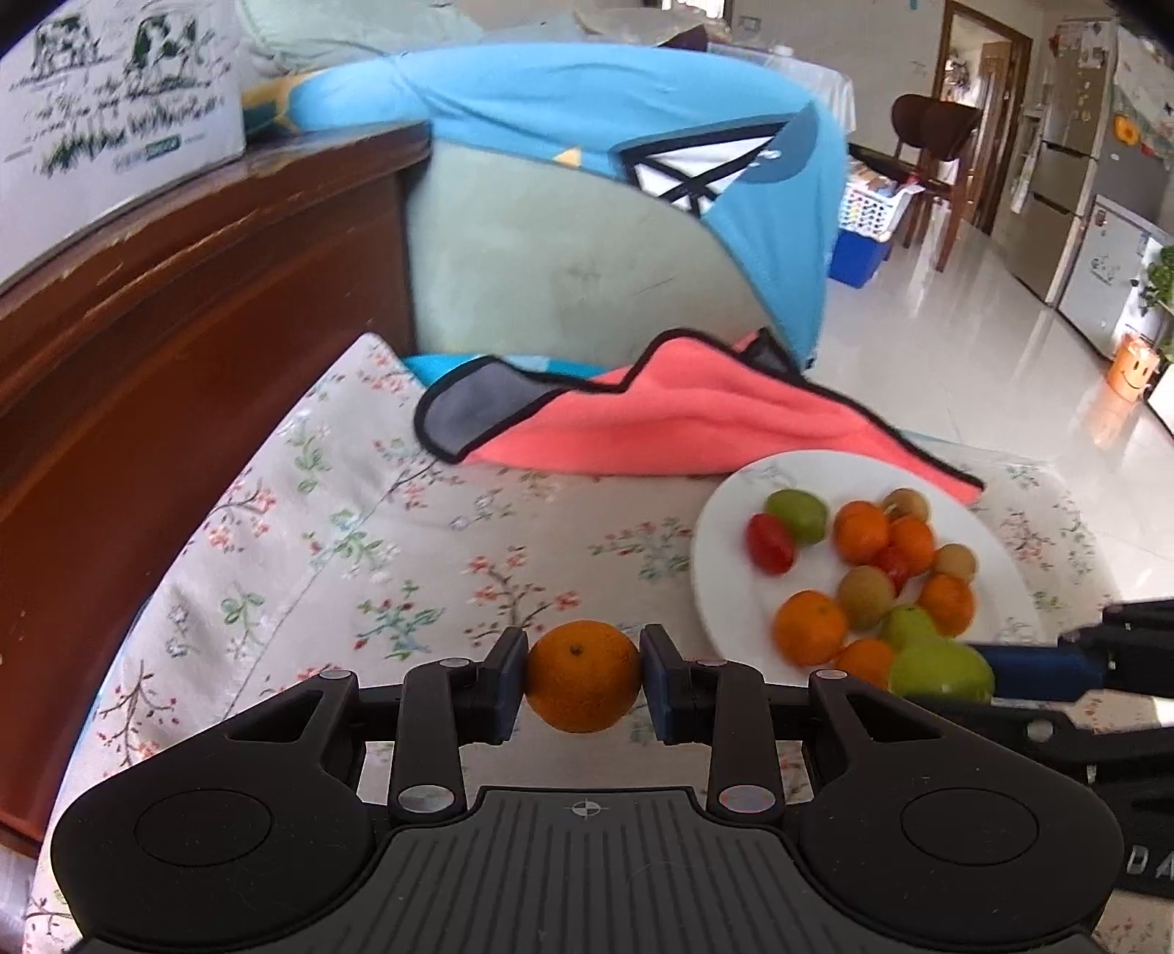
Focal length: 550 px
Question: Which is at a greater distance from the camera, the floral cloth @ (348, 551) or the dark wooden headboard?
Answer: The floral cloth

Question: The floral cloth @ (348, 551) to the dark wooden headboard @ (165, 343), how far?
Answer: 5.4 inches

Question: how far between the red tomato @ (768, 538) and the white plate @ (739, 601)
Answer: 1.4 inches

